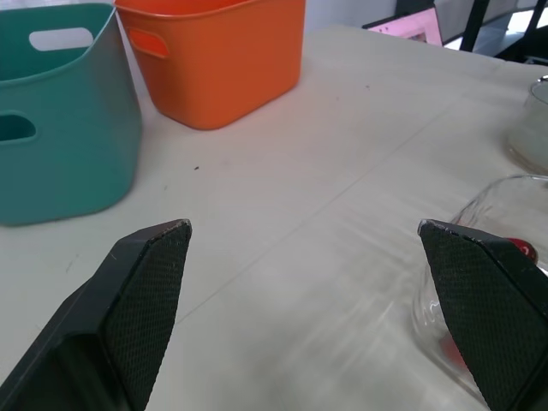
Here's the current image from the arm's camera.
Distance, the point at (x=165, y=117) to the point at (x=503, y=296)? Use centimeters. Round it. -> 50 cm
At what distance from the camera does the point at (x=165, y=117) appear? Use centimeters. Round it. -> 50 cm
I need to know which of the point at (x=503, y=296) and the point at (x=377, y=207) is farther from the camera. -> the point at (x=377, y=207)
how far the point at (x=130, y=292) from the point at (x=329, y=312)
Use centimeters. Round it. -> 21 cm
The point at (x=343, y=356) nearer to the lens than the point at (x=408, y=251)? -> yes
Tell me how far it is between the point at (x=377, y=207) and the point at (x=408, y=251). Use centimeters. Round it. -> 6 cm
